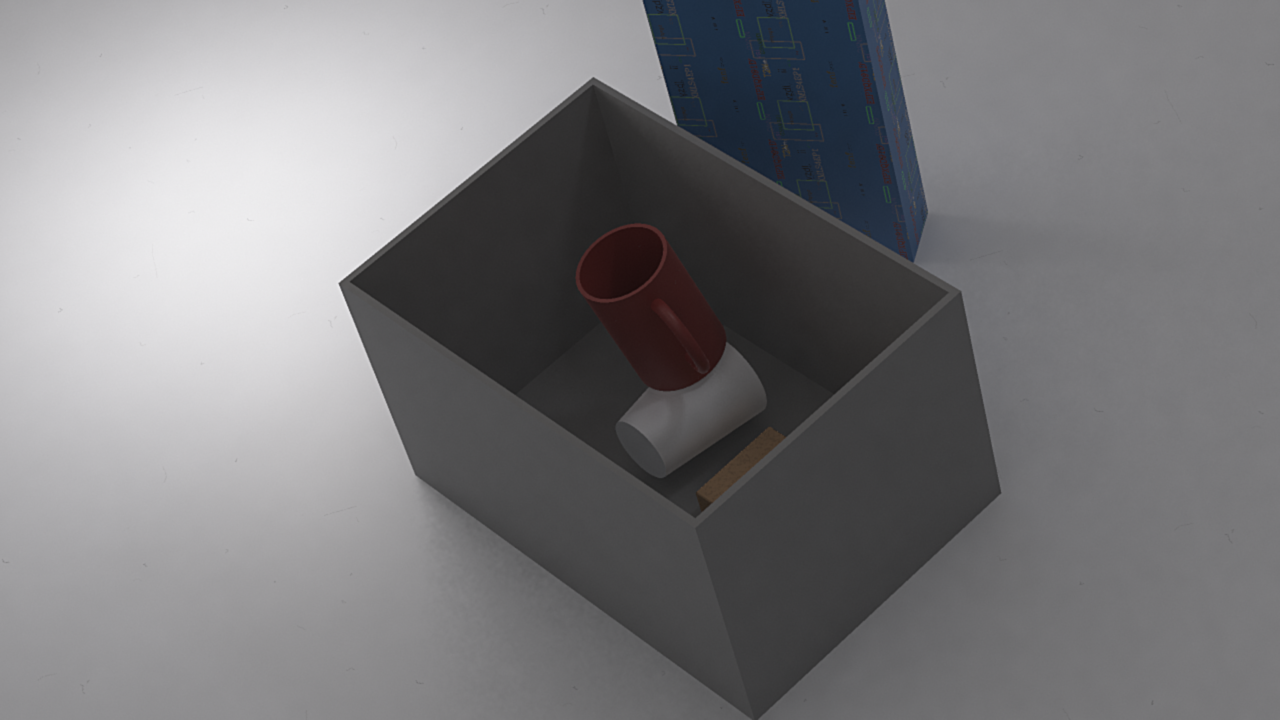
- What distance is the mug seen at [651, 307] from the camera at? Measure in feet. Roughly is fine. Leave out the unit.
= 8
- Give the depth of the cup seen at [691, 415] relative to the camera. Measure in feet. Roughly is fine. Leave out the unit.
= 8
- How much distance lies between the point at [904, 441] and the point at [115, 650], point to point? Measure in feet. Roughly is fine. Leave out the unit.
= 2
